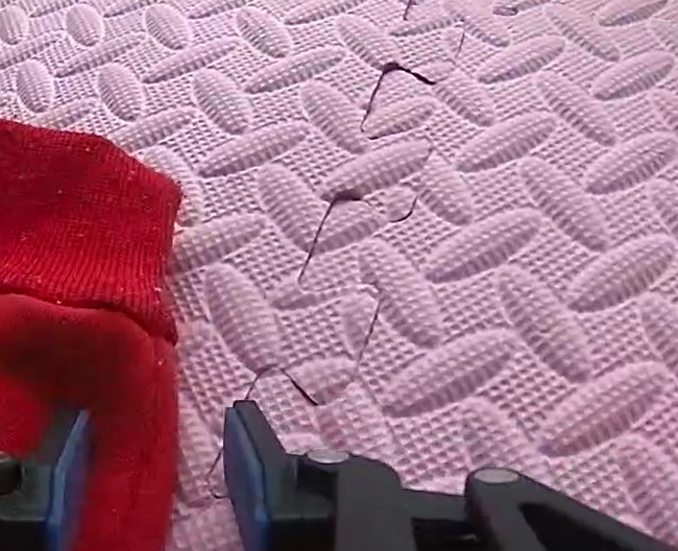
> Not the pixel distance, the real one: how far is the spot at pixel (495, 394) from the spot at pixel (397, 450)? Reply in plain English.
I'd say 2.5 cm.
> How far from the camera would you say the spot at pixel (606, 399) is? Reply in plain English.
I'd estimate 16.6 cm.
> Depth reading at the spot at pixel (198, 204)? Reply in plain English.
Somewhere near 21.6 cm.
